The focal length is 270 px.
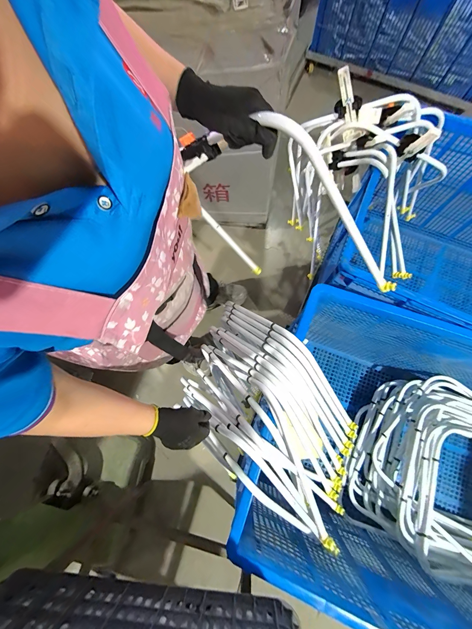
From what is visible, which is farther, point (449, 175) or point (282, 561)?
point (449, 175)

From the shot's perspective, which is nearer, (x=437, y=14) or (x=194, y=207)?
(x=194, y=207)

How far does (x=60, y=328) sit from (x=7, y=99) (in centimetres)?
13.7

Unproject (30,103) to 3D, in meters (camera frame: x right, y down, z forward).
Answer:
(-0.121, -0.125, 0.157)

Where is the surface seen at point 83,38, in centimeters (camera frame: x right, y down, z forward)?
(-8.3, -14.9, 14.4)

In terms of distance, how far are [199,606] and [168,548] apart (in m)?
0.840

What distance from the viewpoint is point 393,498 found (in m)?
0.949

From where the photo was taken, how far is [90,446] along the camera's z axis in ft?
3.770

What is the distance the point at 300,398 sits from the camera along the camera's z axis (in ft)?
2.192

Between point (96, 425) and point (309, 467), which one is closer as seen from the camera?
point (96, 425)

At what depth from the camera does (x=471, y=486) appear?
1.060m

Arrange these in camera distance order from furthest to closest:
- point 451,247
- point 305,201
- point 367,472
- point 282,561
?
point 451,247 > point 305,201 > point 367,472 > point 282,561

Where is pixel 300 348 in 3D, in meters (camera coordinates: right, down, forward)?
(0.161, 0.086, 0.663)

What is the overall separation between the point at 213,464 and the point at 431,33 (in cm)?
253.5

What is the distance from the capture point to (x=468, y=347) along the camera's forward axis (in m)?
0.716

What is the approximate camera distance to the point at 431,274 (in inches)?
53.64

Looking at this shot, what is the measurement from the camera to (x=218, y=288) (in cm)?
124.1

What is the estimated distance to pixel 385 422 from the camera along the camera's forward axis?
1.003 meters

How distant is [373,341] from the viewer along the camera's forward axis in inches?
37.51

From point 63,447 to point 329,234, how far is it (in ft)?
5.401

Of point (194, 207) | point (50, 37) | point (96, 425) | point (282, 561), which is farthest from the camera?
point (282, 561)

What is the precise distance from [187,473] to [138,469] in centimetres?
22.5

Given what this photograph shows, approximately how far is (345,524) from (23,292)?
126.5 cm
